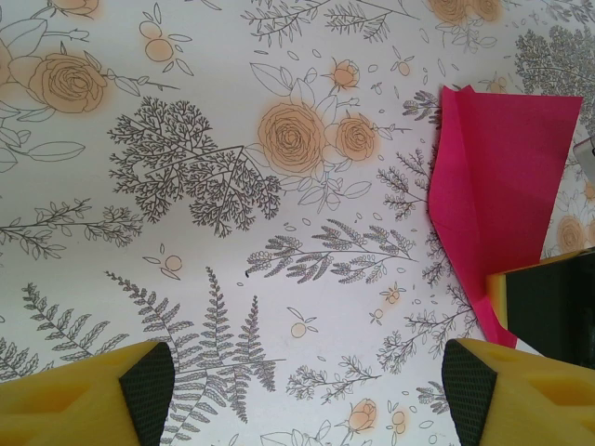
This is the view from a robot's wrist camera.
**Along the gripper's pointing direction, how far is the fingertip plane from the pink paper near (505, 143)?**
Roughly 17.4 cm

**Relative to the gripper's current aim, how far over and up or down is the pink paper near (505, 143)?**
13.6 cm right / 1.4 cm up

